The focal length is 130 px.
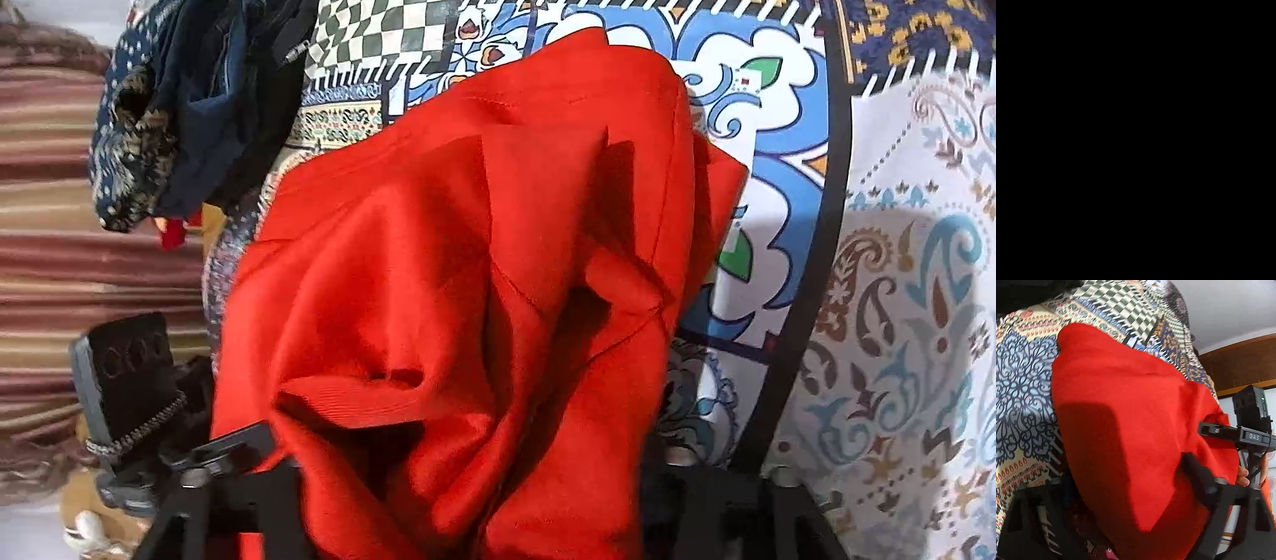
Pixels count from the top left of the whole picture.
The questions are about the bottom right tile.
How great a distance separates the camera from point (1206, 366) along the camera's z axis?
1.773m

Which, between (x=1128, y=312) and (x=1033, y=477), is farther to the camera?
(x=1128, y=312)

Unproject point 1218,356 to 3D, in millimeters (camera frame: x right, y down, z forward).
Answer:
(1284, -992, 1611)

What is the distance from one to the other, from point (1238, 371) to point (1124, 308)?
77.31 inches

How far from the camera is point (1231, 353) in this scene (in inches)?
55.79

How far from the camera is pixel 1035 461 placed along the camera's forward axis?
8.4 cm

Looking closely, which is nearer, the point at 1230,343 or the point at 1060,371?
the point at 1060,371

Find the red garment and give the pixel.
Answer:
[1127,409]

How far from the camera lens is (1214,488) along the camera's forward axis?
61 mm

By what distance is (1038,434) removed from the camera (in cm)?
9.0

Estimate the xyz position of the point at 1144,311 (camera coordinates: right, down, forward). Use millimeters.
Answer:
(16, -213, 194)

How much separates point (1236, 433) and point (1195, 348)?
228.9cm

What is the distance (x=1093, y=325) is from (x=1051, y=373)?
0.096 m

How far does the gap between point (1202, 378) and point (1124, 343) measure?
0.311 metres

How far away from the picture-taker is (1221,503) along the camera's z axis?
0.048 metres

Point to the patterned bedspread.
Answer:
(1009, 387)

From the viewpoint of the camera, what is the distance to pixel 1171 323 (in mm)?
364

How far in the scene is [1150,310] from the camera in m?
0.207

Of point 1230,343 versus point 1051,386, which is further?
point 1230,343
